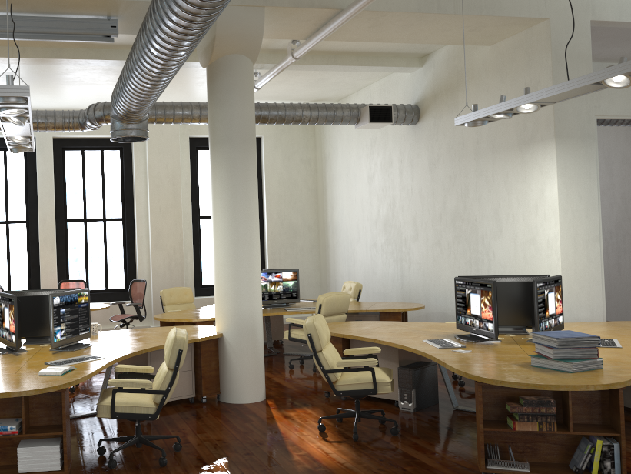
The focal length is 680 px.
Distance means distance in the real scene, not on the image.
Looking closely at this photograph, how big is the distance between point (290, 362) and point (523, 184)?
3660 millimetres

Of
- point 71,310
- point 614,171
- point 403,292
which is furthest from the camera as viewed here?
point 614,171

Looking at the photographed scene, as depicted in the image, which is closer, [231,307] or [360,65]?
[231,307]

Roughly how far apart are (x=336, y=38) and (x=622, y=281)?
8.22 m

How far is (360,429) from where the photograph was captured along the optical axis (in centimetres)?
622

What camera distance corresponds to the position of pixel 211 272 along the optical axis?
72.6ft

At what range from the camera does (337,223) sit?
45.6ft

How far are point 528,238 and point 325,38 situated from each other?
11.3 feet

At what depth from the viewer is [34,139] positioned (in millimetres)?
12705

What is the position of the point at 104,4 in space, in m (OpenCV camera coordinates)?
(-2.09, -2.33, 6.58)

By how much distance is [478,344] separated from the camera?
627cm

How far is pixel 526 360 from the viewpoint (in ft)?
17.8

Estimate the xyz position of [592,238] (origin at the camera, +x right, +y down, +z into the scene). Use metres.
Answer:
(3.12, 0.01, 8.55)

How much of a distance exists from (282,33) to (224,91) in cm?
131

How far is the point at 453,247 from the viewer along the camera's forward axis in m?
10.3

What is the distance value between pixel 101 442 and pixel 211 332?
215 cm

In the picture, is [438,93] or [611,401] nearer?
[611,401]

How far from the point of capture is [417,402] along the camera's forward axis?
6.92 meters

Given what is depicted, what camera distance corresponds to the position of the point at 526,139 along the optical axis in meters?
8.81

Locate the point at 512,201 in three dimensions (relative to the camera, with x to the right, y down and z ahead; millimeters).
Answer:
(2404, -446, 9091)

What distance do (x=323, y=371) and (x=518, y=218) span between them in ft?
13.6

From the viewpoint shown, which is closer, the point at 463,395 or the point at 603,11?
the point at 463,395

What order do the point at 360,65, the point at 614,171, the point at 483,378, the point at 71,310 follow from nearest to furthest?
1. the point at 483,378
2. the point at 71,310
3. the point at 360,65
4. the point at 614,171
